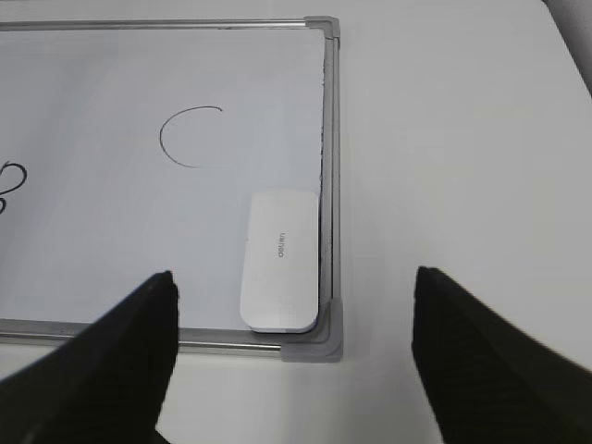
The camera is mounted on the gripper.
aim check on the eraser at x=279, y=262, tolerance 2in Nope
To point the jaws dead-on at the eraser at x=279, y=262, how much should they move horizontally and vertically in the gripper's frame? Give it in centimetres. 0.8 left, 12.4 down
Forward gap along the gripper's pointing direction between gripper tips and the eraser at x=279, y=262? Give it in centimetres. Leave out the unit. 22.1
